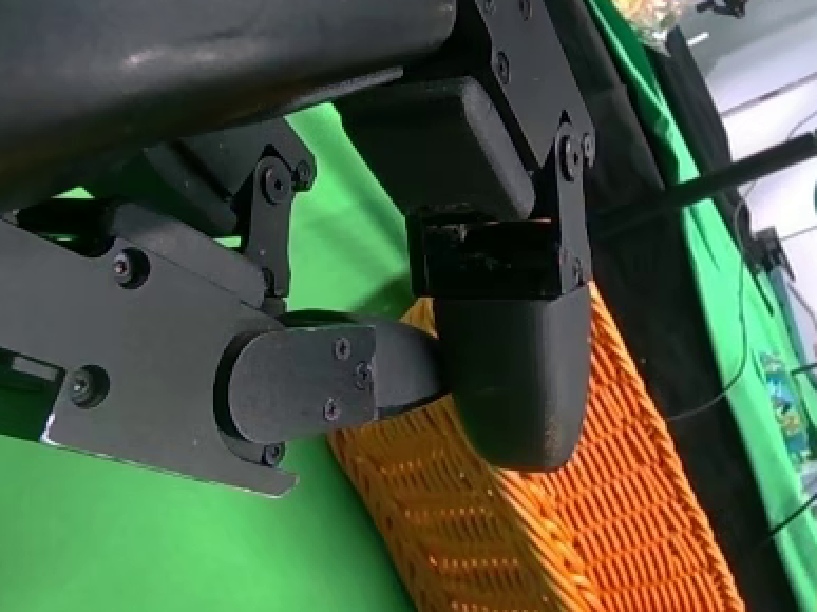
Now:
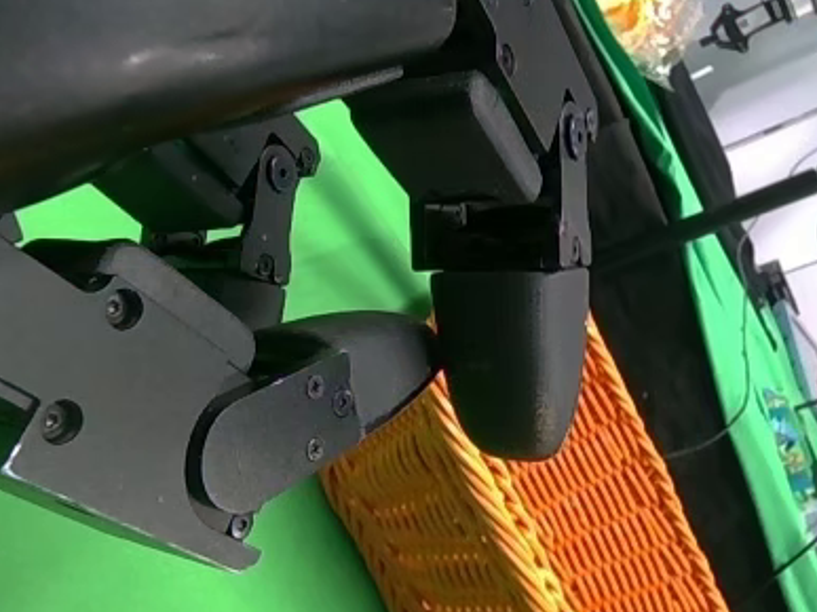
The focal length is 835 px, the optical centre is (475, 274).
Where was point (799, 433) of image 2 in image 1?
[795, 397]
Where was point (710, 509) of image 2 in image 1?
[708, 469]
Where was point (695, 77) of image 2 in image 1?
[691, 43]
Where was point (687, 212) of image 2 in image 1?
[684, 177]
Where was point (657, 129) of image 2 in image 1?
[654, 95]
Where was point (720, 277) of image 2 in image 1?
[718, 244]
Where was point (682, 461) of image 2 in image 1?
[681, 423]
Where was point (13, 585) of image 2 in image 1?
[35, 537]
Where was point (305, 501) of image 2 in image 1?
[313, 459]
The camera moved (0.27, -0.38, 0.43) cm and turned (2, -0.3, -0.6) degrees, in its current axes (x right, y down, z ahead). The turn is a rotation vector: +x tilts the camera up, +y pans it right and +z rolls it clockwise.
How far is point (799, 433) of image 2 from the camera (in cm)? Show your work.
In image 1: (795, 397)
Lens distortion: small
Without the rotation = (795, 397) rotated by (-2, 0.3, 0.6) degrees = (800, 431)
Disparity in y = 431 - 433 = -2 px, too small to triangulate
Depth by eye ≈ 111.0 cm
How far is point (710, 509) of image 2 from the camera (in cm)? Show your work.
In image 1: (708, 469)
Lens distortion: small
Without the rotation = (708, 469) rotated by (-2, 0.3, 0.6) degrees = (713, 503)
Disparity in y = 503 - 509 = -6 px, too small to triangulate
Depth by eye ≈ 96.2 cm
